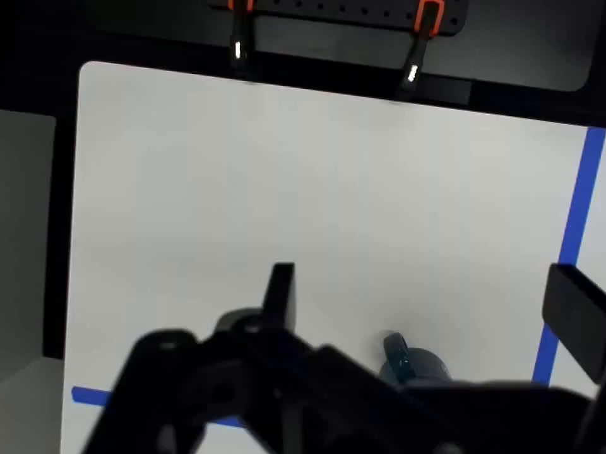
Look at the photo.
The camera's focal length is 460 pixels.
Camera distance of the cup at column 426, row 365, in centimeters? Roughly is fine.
55 centimeters
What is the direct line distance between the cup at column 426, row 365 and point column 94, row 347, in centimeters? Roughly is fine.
45 centimeters
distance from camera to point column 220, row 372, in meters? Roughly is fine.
0.11 meters
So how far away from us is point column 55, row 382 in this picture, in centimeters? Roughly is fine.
143 centimeters
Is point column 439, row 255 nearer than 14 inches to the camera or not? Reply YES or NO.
NO
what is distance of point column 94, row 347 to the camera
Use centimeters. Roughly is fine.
66 centimeters
